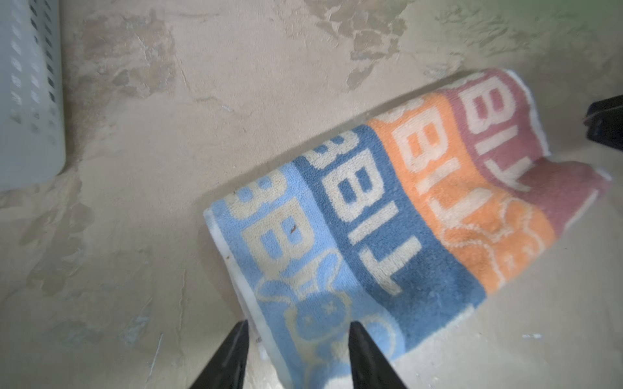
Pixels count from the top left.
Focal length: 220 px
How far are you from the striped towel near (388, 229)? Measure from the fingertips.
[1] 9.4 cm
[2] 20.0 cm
[1]
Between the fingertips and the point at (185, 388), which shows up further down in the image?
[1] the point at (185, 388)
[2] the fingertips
[1]
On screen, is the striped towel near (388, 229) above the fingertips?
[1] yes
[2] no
[1]
